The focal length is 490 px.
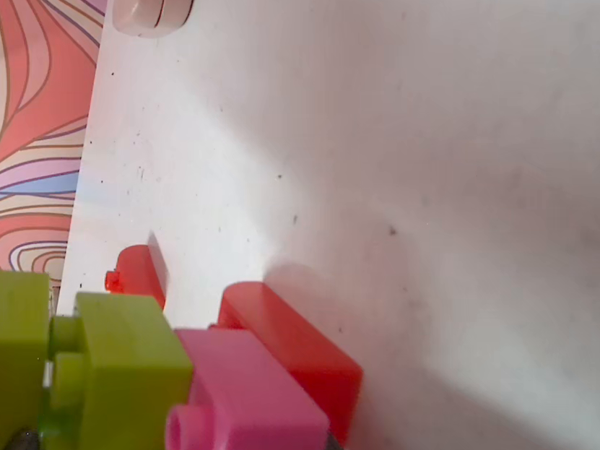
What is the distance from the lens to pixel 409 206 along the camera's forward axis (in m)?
0.10

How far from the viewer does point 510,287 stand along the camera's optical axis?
0.09 m

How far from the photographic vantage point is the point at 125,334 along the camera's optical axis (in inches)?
3.76

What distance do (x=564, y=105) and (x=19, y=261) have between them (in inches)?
27.27

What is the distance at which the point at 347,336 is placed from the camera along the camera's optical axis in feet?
0.39

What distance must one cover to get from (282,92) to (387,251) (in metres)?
0.06

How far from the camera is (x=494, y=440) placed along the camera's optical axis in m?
0.09

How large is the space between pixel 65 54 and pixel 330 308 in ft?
1.87

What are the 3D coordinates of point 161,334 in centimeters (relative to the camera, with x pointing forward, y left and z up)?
(9.9, 2.9, -2.1)

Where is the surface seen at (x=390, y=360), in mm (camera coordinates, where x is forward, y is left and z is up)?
(109, -16, -25)

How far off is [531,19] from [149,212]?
0.22 m

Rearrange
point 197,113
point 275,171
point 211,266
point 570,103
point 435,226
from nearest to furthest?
point 570,103 < point 435,226 < point 275,171 < point 211,266 < point 197,113

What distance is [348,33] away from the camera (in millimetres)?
124

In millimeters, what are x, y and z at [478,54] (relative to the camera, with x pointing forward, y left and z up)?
(92, -29, 28)

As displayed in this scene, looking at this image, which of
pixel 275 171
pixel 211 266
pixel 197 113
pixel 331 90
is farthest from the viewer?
pixel 197 113

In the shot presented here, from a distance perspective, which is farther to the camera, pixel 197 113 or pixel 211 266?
pixel 197 113

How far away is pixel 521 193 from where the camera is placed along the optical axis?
0.281 ft

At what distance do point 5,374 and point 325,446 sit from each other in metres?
0.06

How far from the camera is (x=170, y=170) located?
24.5 cm

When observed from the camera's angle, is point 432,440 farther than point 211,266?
No

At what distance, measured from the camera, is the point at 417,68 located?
0.10 m

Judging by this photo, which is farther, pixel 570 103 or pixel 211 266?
pixel 211 266

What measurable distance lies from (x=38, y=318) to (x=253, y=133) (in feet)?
0.31
